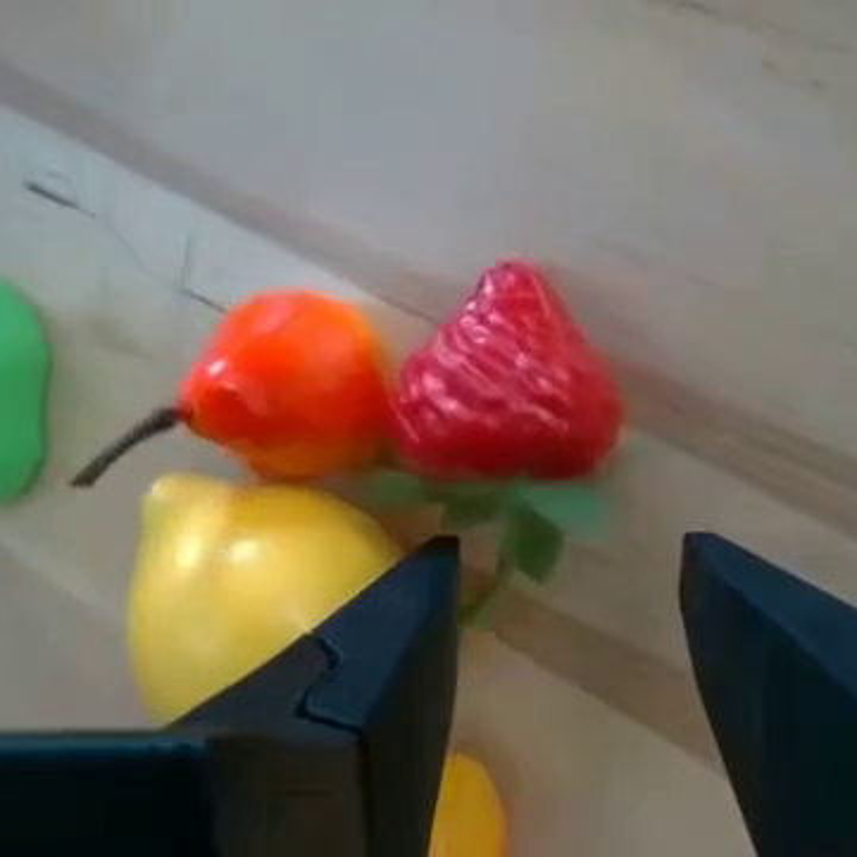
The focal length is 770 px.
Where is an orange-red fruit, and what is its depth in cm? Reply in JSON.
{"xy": [286, 384], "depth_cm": 11.4}
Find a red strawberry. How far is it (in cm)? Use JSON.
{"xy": [508, 384], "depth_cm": 10.3}
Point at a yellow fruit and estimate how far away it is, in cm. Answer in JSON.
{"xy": [246, 584], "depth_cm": 10.9}
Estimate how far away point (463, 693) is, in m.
0.14
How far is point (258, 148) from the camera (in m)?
0.14
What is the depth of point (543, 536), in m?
0.13
